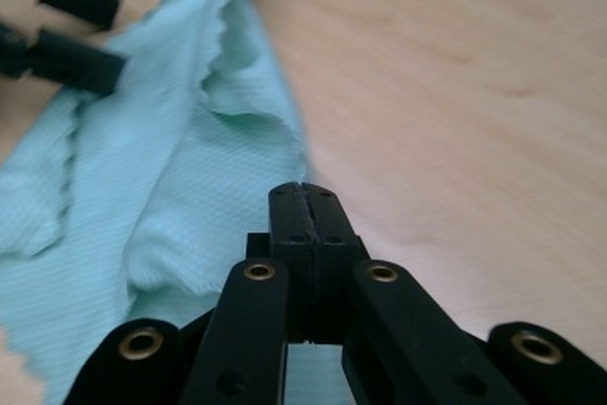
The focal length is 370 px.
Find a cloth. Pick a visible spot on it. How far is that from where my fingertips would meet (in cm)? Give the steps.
Where the fingertips would meet: pixel (298, 223), depth ≈ 11.2 cm
Cloth: pixel (166, 194), depth ≈ 15.8 cm
Forward = object depth - fingertip depth = 15.8 - 11.2 = 4.6 cm
Right of the fingertips ≈ -5.3 cm
Down from the fingertips ≈ -1.0 cm
Total distance = sqrt(forward^2 + right^2 + down^2) = sqrt(4.6^2 + (-5.3)^2 + (-1.0)^2) = 7.1 cm
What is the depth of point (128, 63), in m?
0.206
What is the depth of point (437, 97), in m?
0.179
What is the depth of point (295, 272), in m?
0.081
